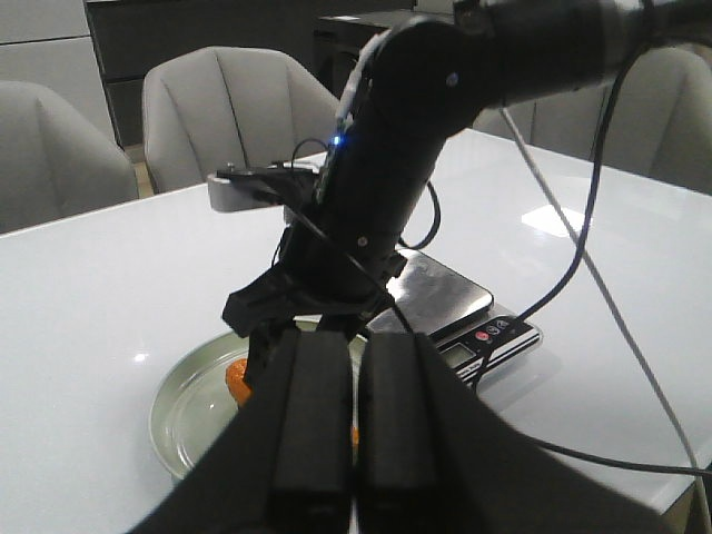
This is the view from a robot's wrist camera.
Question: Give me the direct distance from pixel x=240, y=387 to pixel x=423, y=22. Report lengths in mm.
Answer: 304mm

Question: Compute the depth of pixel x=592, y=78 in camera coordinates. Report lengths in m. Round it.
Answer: 0.29m

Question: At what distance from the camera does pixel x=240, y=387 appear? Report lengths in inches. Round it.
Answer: 17in

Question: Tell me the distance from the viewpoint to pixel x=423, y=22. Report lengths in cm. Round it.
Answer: 27cm

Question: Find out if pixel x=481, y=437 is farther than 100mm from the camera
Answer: no

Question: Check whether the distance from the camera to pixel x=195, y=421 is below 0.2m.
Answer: no

